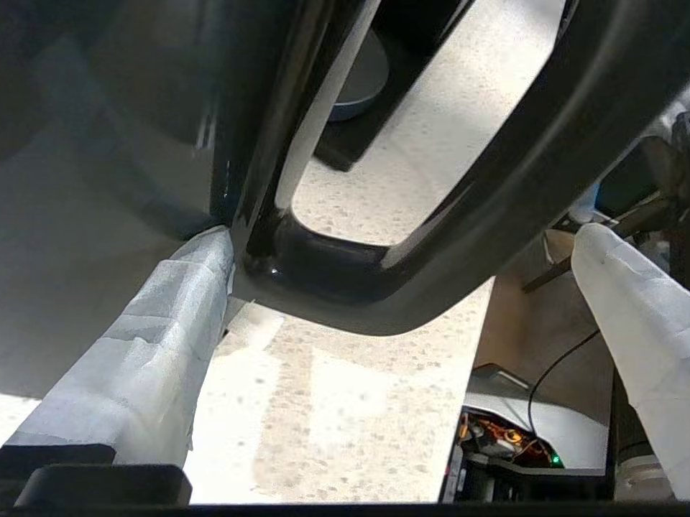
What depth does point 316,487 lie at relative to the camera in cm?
20.8

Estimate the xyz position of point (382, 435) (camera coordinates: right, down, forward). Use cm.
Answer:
(1.9, 8.9, 23.1)

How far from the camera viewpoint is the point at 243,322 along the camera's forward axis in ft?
0.782

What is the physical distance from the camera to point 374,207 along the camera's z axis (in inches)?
12.39

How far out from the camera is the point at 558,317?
1.527 meters

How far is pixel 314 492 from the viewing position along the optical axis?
20.6 cm

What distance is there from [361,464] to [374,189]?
180mm

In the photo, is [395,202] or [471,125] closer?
[395,202]

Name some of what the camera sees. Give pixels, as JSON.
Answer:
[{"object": "kettle handle", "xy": [407, 279]}]

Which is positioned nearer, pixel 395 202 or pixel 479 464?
pixel 395 202

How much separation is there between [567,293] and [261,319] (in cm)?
158.0

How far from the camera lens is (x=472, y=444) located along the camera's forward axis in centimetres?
103.4

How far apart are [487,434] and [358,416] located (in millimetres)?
920

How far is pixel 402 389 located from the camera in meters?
0.249

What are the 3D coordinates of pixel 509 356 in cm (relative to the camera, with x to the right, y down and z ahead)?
(49.3, 29.4, 137.6)

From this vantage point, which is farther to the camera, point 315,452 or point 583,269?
point 315,452

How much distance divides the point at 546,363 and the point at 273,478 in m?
1.397

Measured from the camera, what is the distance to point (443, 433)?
0.243m
